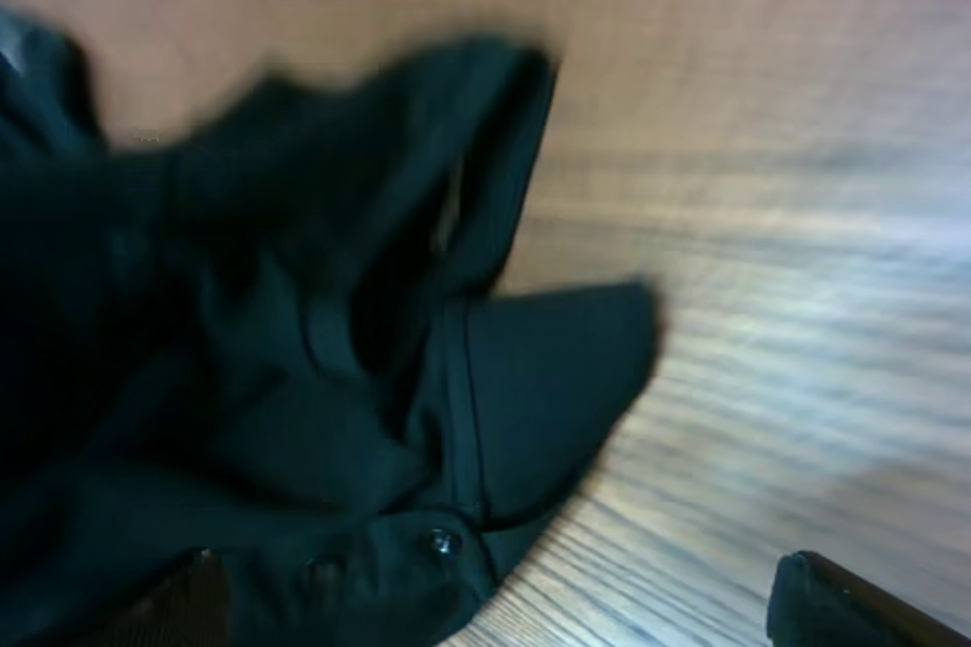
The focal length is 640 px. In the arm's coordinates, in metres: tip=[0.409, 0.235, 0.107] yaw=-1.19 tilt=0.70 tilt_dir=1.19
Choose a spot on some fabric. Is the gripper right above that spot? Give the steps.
Fabric: at (204, 361)
Going straight down, the gripper lands at: (701, 475)
Offset right in the picture: about -0.204 m
Offset up in the picture: about 0.035 m
Picture right, in the arm's axes = (cos(yaw), sin(yaw)) = (cos(-1.19), sin(-1.19)) = (0.372, -0.928)
Picture up, in the arm's axes = (-sin(yaw), cos(yaw)) = (0.928, 0.372)
Move = offset right * picture right + offset up * picture up = -0.204 * (0.372, -0.928) + 0.035 * (0.928, 0.372) = (-0.043, 0.202) m
New position = tip + move = (0.409, 0.235) + (-0.043, 0.202) = (0.366, 0.437) m
Length of the move = sqrt((-0.043)^2 + 0.202^2) = 0.207 m
Lined up (within 0.02 m)? 0.207 >= 0.02, so no
